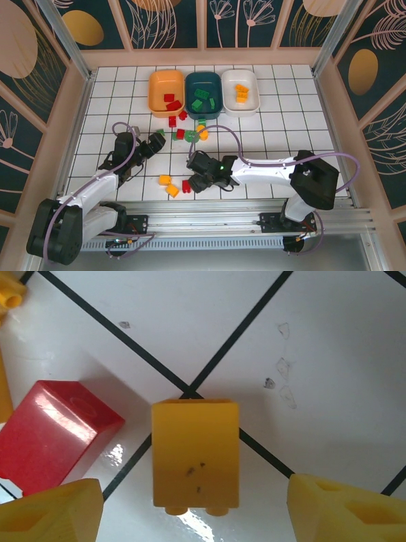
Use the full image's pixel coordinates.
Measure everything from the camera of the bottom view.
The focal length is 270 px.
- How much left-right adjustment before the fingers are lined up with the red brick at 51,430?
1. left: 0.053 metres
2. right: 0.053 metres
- 1
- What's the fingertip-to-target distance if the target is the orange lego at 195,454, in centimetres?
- 1.3 centimetres
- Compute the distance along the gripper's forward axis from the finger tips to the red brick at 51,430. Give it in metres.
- 0.015 metres
